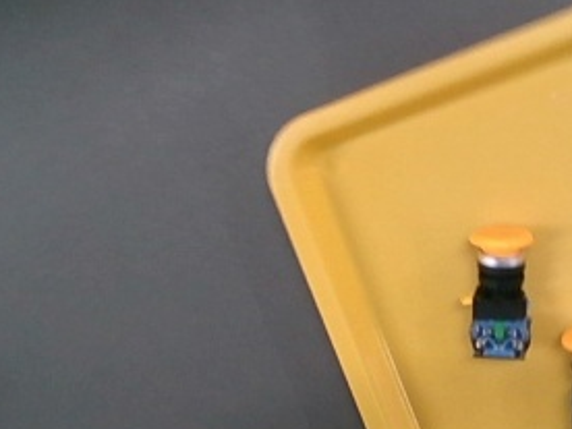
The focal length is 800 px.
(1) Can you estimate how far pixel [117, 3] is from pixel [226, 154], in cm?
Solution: 12.2 cm
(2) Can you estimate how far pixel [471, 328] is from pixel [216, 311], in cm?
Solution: 17.9 cm
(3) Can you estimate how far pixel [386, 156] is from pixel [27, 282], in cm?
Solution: 28.1 cm
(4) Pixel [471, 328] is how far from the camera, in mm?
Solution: 491 mm
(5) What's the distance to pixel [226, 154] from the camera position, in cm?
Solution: 54.3 cm
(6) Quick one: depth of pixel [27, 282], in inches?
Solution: 24.0 in
